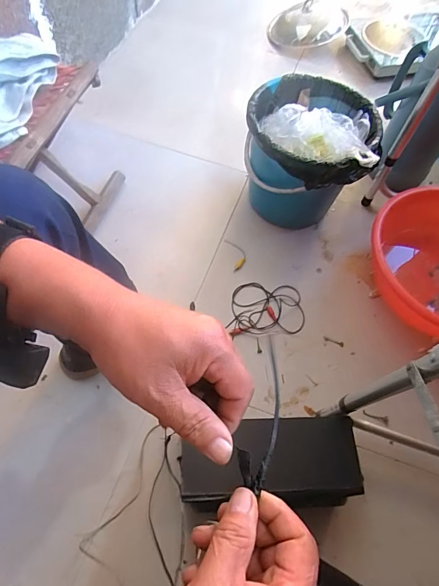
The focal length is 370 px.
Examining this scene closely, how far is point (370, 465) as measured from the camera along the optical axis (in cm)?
69.6

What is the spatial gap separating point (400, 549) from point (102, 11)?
1.483 meters

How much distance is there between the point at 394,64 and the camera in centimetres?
109.7

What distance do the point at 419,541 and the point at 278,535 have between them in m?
0.547

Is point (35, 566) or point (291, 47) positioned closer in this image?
point (35, 566)

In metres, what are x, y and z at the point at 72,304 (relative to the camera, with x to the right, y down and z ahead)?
(-0.093, 0.007, 0.236)

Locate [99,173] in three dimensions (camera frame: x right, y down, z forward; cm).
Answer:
(-34.5, -34.3, 106.2)

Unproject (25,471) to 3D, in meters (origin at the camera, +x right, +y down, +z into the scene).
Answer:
(-0.346, 0.319, 0.662)

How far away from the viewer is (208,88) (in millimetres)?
1424

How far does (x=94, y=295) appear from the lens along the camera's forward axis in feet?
0.789

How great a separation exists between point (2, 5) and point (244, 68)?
92.7cm

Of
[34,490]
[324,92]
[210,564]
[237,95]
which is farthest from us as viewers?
[237,95]

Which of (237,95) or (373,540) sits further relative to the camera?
(237,95)

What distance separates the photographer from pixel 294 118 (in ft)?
2.403

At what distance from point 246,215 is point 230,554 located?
0.797 m

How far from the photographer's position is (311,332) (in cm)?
80.7

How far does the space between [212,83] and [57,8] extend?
2.067ft

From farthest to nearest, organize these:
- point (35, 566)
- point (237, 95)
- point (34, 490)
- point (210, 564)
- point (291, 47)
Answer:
point (237, 95) → point (291, 47) → point (34, 490) → point (35, 566) → point (210, 564)

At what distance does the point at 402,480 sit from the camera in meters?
0.674

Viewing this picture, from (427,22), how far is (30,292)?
1.508 m

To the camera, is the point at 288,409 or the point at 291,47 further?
the point at 291,47

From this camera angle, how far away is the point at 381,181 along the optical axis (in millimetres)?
896

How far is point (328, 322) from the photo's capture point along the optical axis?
2.686ft
